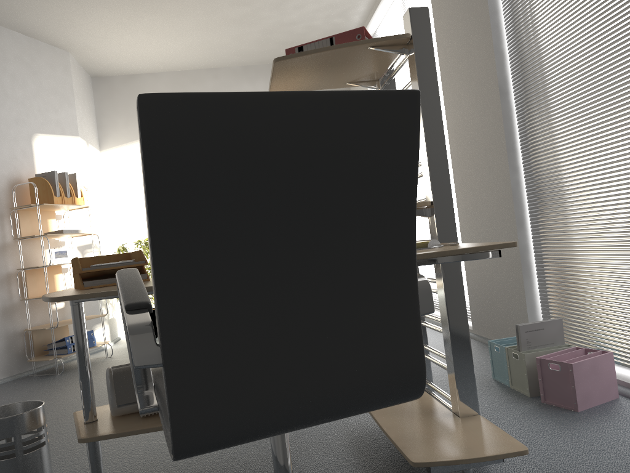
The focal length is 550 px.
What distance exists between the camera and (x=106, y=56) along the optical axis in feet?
18.7

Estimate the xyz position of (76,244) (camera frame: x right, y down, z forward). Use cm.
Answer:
(-229, 7, 525)

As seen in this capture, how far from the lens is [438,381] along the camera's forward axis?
2844mm

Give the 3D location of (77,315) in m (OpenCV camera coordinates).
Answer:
(-0.81, 0.27, 1.86)

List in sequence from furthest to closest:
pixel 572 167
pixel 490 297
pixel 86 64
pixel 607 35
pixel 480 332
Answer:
pixel 86 64
pixel 480 332
pixel 490 297
pixel 572 167
pixel 607 35

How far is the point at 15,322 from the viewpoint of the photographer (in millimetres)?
4500

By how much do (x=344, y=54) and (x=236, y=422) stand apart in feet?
4.77

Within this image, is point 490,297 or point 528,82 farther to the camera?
point 490,297

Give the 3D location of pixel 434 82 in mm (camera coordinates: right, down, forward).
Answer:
(414, -534, 1899)

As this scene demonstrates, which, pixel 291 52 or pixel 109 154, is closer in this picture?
pixel 291 52

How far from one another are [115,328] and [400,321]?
5526mm

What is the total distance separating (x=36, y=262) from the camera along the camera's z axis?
478cm

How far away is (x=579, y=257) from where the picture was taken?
2.63m

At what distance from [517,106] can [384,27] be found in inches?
102

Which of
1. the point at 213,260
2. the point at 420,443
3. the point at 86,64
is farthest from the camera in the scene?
the point at 86,64

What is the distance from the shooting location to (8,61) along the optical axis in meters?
4.75

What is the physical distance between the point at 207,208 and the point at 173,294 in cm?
15

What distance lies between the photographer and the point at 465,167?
3.64 metres

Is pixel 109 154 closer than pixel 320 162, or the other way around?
pixel 320 162

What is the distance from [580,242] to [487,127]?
0.97 metres

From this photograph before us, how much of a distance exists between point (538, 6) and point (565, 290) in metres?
1.43

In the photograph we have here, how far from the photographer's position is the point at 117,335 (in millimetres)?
6013

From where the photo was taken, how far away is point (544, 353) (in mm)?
2428
